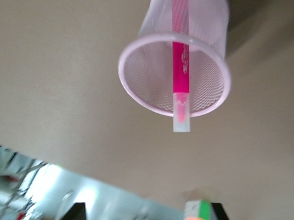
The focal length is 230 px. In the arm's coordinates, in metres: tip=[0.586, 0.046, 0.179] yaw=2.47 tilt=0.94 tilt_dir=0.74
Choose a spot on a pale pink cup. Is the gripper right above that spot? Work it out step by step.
Pale pink cup: at (151, 72)
Spot straight below the gripper: (172, 109)
Error right in the picture ≈ -0.024 m
Error up in the picture ≈ 0.016 m
Picture right, in the arm's axes = (cos(yaw), sin(yaw)) = (cos(2.47), sin(2.47)) = (-0.783, 0.622)
Picture up, in the arm's axes = (-sin(yaw), cos(yaw)) = (-0.622, -0.783)
Move = error right · picture right + error up · picture up = -0.024 · (-0.783, 0.622) + 0.016 · (-0.622, -0.783) = (0.009, -0.027) m
Goal = tip + move = (0.586, 0.046) + (0.009, -0.027) = (0.595, 0.019) m
Distance to move = √(0.009² + (-0.027)²) = 0.028 m
Lined up (within 0.02 m)? 0.028 ≥ 0.02, so no
